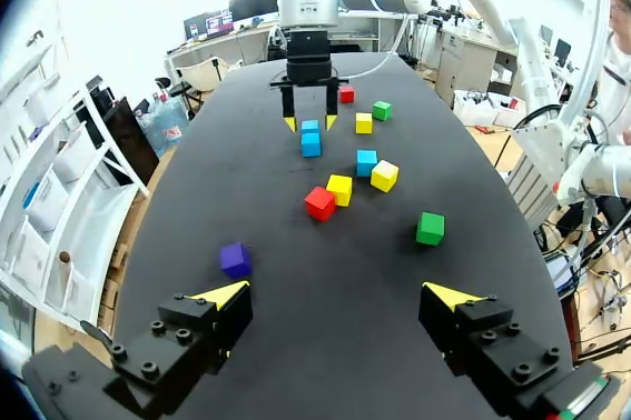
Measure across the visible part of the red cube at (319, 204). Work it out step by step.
Physical size ~ 4.0 cm
Edge pixels: (310, 214), (332, 193)
Apparent size = sqrt((332 - 310)**2 + (214 - 193)**2) = 30 px
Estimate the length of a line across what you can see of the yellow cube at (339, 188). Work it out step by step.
Physical size ~ 4.1 cm
Edge pixels: (337, 204), (341, 176)
Apparent size = sqrt((341 - 337)**2 + (204 - 176)**2) = 28 px
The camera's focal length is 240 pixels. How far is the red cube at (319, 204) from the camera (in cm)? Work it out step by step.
Depth = focal length * physical size / apparent size = 240 * 4.0 / 30 = 32.0 cm
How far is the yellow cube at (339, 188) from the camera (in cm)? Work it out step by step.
Depth = focal length * physical size / apparent size = 240 * 4.1 / 28 = 35.1 cm
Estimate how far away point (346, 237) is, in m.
0.304
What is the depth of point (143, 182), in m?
1.412
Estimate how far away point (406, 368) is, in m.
0.194
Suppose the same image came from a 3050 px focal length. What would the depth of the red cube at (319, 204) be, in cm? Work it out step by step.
Depth = focal length * physical size / apparent size = 3050 * 4.0 / 30 = 406.7 cm
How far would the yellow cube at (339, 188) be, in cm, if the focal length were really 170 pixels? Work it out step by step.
Depth = focal length * physical size / apparent size = 170 * 4.1 / 28 = 24.9 cm
